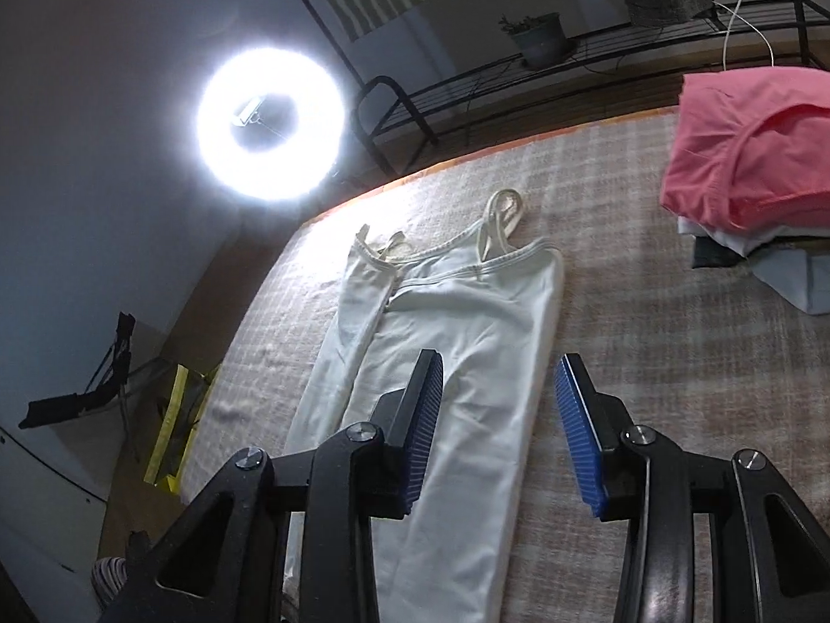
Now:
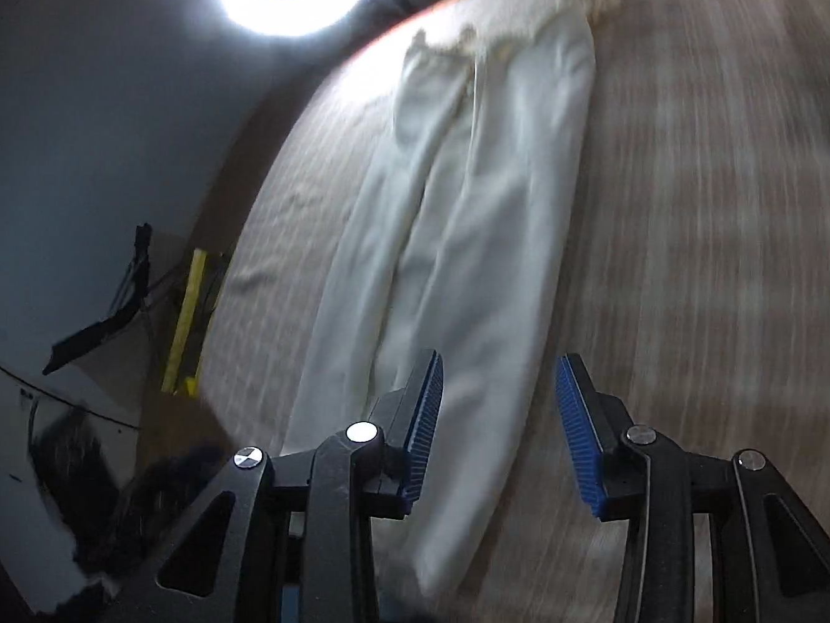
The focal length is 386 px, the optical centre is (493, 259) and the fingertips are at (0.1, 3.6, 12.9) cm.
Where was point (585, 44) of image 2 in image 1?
[489, 263]
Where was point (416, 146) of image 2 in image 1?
[351, 344]
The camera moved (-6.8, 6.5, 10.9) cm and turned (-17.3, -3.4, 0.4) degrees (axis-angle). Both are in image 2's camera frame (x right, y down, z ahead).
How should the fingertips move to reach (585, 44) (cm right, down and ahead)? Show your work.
In image 1: (489, 263)
Lens distortion: too large to triangulate
Depth ≈ 25.2 cm
Right of the camera ≈ 6.9 cm
Down from the camera ≈ -16.2 cm
From the fingertips = (right, down, depth) − fingertips = (6.9, -16.2, 25.2) − (0.1, 3.6, 12.9) = (6.8, -19.8, 12.3) cm
If I closed now, would that point be between the fingertips? no
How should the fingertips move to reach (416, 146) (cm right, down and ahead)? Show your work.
In image 1: (351, 344)
Lens distortion: too large to triangulate
Depth ≈ 30.6 cm
Right of the camera ≈ -6.4 cm
Down from the camera ≈ -9.3 cm
From the fingertips = (right, down, depth) − fingertips = (-6.4, -9.3, 30.6) − (0.1, 3.6, 12.9) = (-6.5, -12.9, 17.7) cm
If I closed now, would that point be between the fingertips? no
